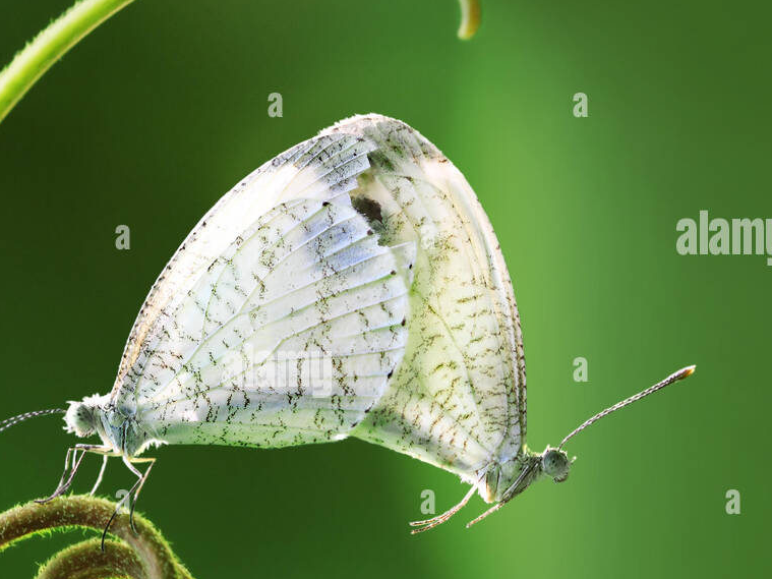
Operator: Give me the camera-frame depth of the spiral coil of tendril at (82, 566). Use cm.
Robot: 9.0 cm
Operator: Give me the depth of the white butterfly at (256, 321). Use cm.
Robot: 9.7 cm
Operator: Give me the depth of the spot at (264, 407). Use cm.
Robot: 9.7 cm
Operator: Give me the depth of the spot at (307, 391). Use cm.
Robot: 9.6 cm
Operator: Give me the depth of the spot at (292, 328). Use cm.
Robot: 9.7 cm
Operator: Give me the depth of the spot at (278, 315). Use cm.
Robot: 9.7 cm
